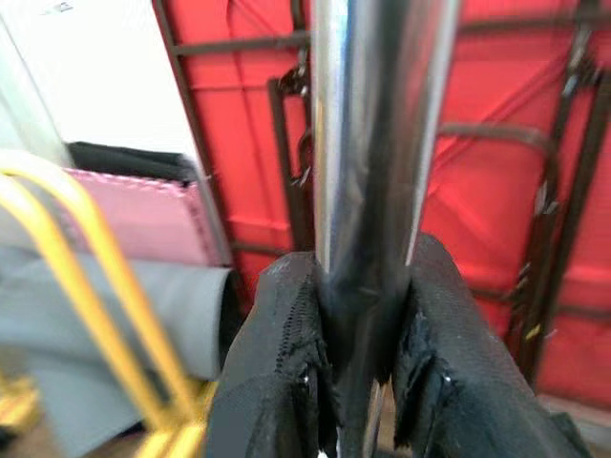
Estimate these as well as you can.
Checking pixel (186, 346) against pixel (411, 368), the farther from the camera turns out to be pixel (186, 346).
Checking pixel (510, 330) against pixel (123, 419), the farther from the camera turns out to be pixel (123, 419).
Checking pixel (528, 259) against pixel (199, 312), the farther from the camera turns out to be pixel (199, 312).
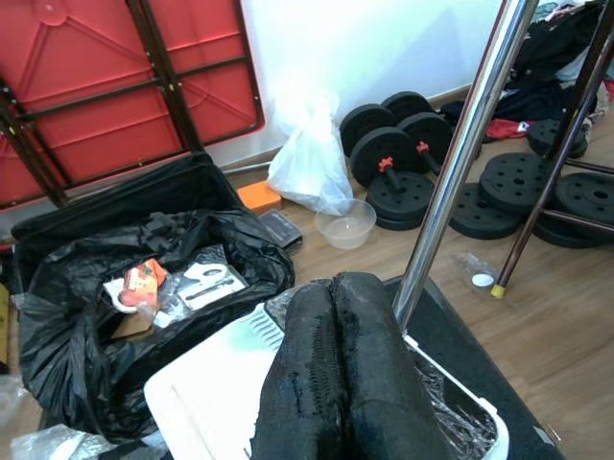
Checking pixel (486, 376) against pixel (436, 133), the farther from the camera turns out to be pixel (436, 133).
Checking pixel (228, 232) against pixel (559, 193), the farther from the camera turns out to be pixel (559, 193).
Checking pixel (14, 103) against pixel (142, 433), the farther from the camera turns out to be pixel (14, 103).
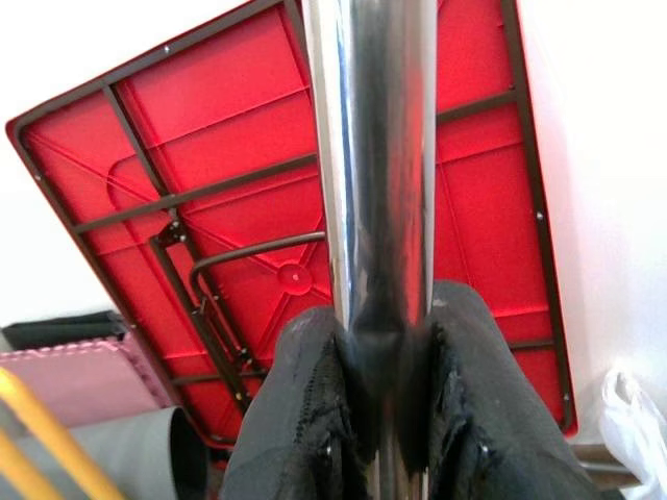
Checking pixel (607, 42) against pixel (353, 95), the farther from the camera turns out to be pixel (607, 42).
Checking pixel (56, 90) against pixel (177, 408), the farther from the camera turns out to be pixel (177, 408).
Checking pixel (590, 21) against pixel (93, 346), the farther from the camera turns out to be pixel (93, 346).
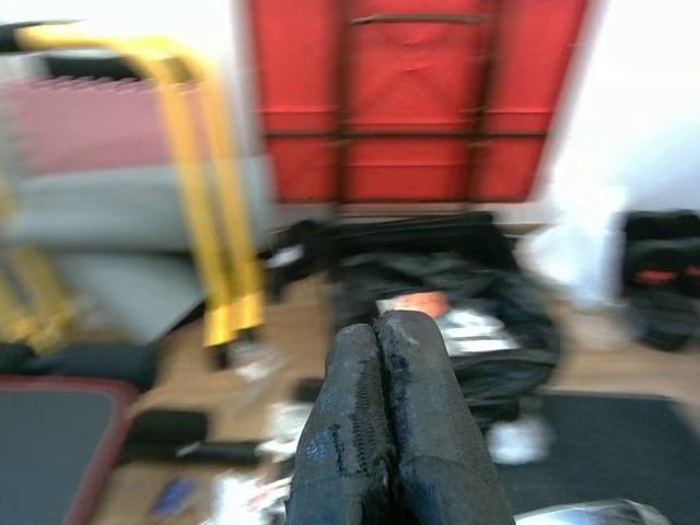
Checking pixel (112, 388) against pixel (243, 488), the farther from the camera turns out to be pixel (243, 488).
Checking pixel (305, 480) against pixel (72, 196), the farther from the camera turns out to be pixel (72, 196).
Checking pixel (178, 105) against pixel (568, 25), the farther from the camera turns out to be pixel (568, 25).
